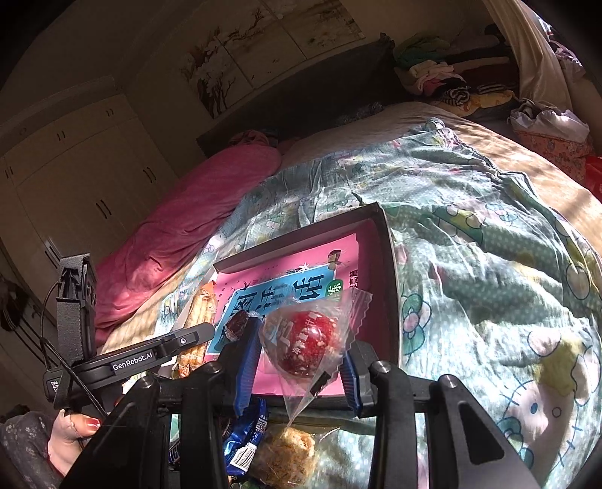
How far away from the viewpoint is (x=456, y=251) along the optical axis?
173 millimetres

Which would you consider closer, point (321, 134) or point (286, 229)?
point (286, 229)

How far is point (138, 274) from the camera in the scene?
2.019ft

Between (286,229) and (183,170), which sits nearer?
(286,229)

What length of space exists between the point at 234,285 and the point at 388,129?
792 mm

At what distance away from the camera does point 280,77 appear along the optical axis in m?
1.629

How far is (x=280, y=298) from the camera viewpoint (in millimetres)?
271

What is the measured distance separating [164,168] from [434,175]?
3.099 meters

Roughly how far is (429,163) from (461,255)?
1.021 feet

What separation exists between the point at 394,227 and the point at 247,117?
225.0cm

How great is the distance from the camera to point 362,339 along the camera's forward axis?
17.3cm

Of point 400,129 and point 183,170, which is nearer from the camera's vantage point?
point 400,129

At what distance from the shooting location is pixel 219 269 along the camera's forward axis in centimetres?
40.3

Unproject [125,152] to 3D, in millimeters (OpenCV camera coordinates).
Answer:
(-2115, -1346, 1972)

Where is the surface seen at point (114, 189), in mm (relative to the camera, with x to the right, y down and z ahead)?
(-2052, -817, 1865)

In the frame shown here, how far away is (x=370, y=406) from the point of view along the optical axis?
0.063 metres

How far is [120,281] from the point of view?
602 millimetres

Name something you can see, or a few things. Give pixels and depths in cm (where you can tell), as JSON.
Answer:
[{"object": "crumbly cake packet", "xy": [290, 451], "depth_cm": 11.6}, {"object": "cartoon-print quilt", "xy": [489, 263], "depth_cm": 14.4}, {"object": "red ball snack", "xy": [305, 339], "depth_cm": 9.7}, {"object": "dark brown snack", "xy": [237, 325]}, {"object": "blue packet", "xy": [248, 433], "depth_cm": 11.9}]
